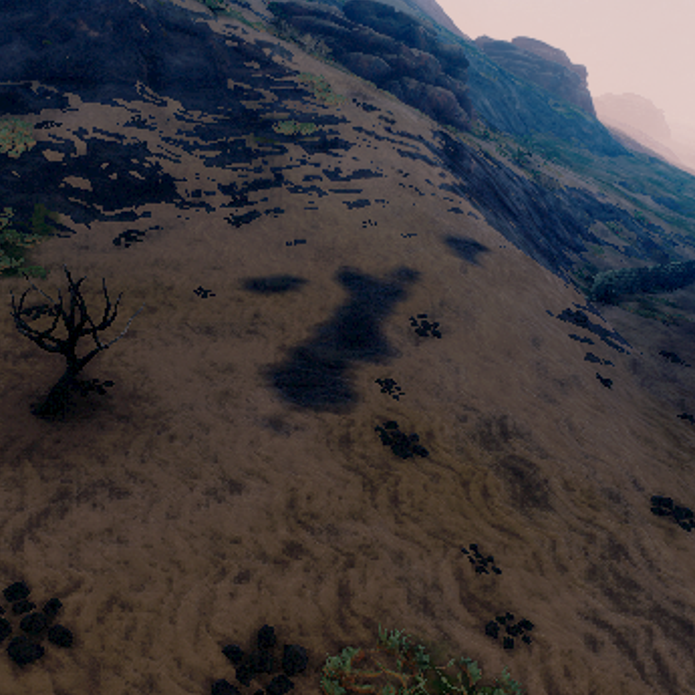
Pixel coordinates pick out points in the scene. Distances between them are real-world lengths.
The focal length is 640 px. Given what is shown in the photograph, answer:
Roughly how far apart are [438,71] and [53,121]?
23982 millimetres

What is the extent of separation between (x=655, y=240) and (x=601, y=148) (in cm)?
2711

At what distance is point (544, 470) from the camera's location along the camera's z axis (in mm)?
9717

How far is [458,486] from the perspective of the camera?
28.7ft

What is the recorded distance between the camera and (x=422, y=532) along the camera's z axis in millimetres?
7542

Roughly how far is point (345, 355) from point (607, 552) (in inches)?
205

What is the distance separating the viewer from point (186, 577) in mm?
5852

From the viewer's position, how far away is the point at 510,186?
2887cm

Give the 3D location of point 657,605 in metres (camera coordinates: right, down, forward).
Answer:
(3.33, 2.86, 7.47)

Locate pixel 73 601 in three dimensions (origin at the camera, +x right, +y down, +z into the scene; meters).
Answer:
(-2.37, 2.20, 5.17)

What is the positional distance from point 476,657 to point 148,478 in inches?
154

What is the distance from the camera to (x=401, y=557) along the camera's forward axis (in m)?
7.04

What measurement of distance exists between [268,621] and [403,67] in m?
32.0

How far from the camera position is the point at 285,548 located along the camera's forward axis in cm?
663

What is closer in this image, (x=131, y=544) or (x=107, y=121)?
(x=131, y=544)

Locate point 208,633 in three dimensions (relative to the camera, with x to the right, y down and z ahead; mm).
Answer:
(-1211, 2470, 5300)

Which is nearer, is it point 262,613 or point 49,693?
point 49,693

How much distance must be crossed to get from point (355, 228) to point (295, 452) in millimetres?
8972

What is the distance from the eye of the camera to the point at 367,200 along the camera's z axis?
17710mm

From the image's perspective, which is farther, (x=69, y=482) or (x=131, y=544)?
(x=69, y=482)

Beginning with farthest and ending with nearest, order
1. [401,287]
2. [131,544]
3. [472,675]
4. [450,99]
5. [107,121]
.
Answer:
1. [450,99]
2. [107,121]
3. [401,287]
4. [131,544]
5. [472,675]

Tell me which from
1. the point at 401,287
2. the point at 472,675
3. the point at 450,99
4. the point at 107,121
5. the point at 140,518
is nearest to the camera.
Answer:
the point at 472,675

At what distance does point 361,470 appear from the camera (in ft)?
28.1
